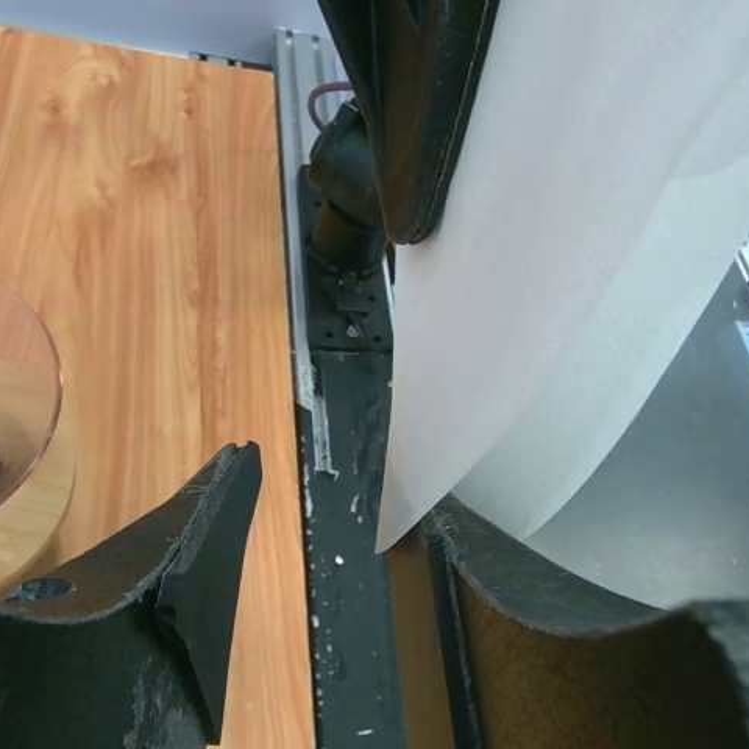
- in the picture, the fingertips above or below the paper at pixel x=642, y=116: Below
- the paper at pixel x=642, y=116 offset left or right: Right: 43 mm
